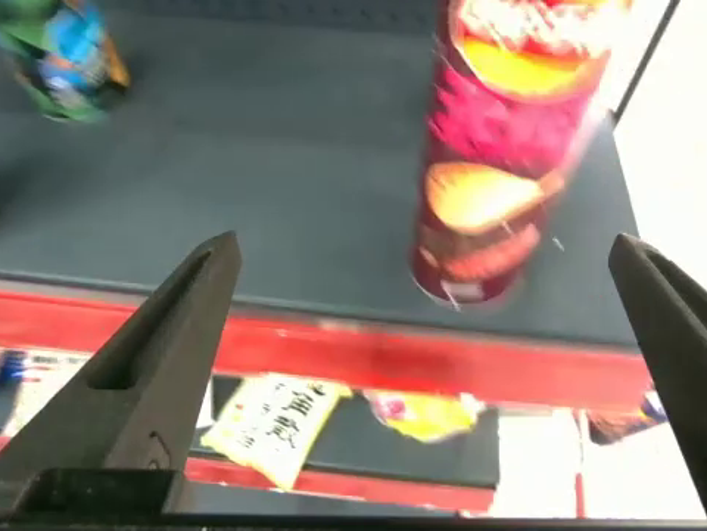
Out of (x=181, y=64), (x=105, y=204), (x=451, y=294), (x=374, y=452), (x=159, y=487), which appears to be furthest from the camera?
(x=374, y=452)

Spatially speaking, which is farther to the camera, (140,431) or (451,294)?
(451,294)

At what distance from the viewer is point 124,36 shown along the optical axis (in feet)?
1.383

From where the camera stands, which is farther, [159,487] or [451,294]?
[451,294]

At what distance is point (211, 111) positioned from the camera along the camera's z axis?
36.0cm

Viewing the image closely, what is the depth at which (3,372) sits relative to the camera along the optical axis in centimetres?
67.8

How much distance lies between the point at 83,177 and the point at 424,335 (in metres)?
0.239

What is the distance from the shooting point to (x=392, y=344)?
0.249 meters

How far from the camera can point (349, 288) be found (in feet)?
0.858

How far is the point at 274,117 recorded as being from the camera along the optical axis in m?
0.355

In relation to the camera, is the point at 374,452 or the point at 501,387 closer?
the point at 501,387

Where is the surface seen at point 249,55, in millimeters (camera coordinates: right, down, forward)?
(-85, -173, 406)

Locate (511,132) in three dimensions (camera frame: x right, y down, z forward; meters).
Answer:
(0.053, -0.045, 0.159)

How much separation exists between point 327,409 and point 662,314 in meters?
0.561

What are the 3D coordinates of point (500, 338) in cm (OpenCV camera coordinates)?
(7.5, 3.7, 24.4)

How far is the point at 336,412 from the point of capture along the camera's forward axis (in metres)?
0.642

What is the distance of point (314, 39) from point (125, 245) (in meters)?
0.247

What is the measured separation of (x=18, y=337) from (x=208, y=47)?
264 mm

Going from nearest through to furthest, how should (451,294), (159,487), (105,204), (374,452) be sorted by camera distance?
(159,487)
(451,294)
(105,204)
(374,452)

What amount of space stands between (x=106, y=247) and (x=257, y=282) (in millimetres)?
92

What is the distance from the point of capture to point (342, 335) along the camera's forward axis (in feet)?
0.824

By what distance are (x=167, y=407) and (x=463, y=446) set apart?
587 mm

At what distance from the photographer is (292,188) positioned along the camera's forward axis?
310 mm
